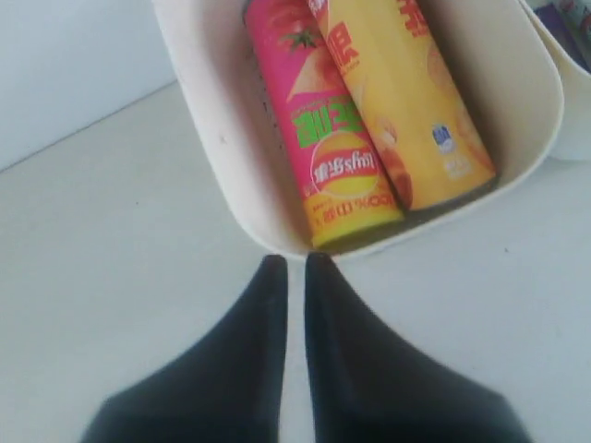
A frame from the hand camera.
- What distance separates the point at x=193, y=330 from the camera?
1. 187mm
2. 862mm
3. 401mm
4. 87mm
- 3
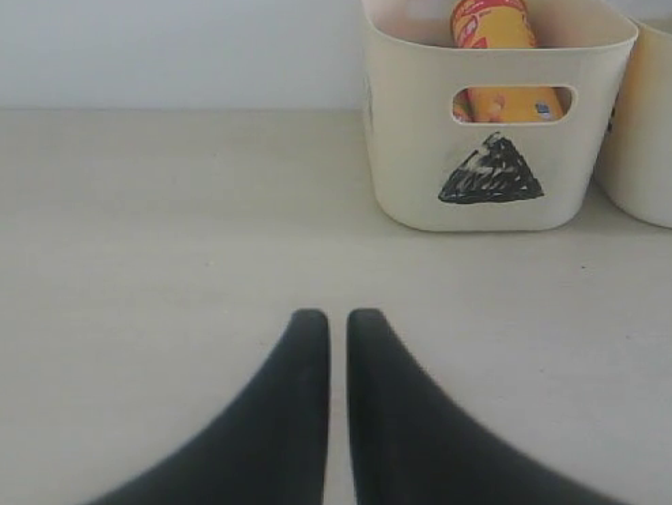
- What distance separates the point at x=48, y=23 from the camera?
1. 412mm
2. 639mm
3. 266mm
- 2
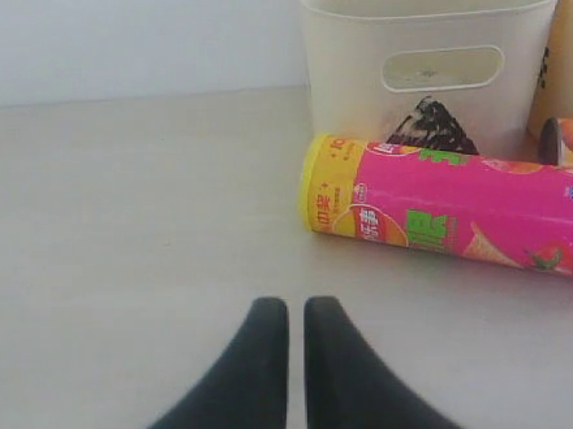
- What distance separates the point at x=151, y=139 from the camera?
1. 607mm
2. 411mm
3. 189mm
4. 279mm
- 1
